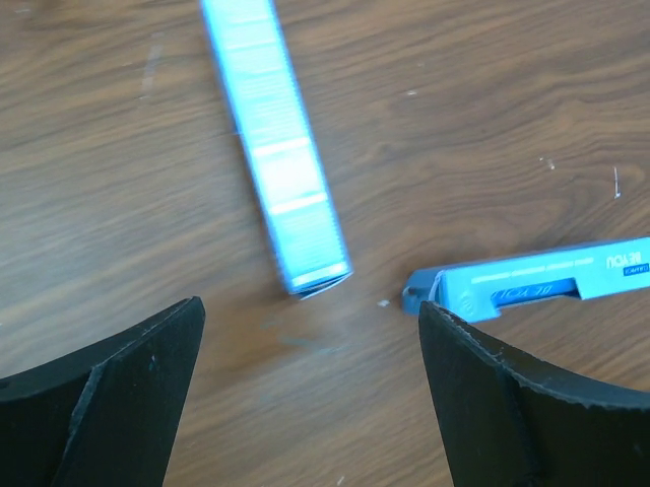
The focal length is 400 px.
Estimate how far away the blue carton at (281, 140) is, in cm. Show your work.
Actual span ≈ 3.5 cm
Endpoints: (244, 151), (311, 132)
Span in pixels = sqrt((311 - 244)^2 + (151 - 132)^2) = 70 px
Distance = focal length * actual span / span in pixels = 400 * 3.5 / 70 = 20.0 cm
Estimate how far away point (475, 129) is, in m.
0.274
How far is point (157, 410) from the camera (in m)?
0.110
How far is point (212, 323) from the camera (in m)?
0.225
